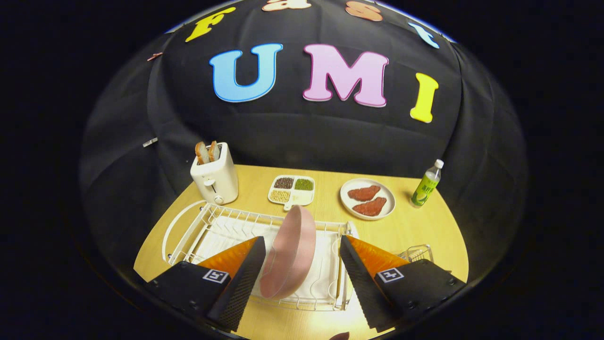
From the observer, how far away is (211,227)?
0.370 meters

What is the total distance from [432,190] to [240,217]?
0.638 m

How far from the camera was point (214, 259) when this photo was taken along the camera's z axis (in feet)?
0.277

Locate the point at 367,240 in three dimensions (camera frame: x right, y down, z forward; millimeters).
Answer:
(170, 205, 372)

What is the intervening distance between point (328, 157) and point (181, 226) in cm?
67.8

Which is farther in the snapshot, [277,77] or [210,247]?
[277,77]

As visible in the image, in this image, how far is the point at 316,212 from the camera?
0.465 m

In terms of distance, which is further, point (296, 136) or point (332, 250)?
point (296, 136)

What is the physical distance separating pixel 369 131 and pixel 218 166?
608mm

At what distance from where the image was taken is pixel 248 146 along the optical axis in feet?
2.208

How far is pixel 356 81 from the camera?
1.575ft

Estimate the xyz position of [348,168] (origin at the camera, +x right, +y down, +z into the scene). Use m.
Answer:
(0.207, -0.042, 0.736)

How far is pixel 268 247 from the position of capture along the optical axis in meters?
0.341

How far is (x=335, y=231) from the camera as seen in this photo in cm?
38.8

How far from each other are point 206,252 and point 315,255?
288 mm

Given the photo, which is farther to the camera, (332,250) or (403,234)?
(403,234)

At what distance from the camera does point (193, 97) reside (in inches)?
19.42
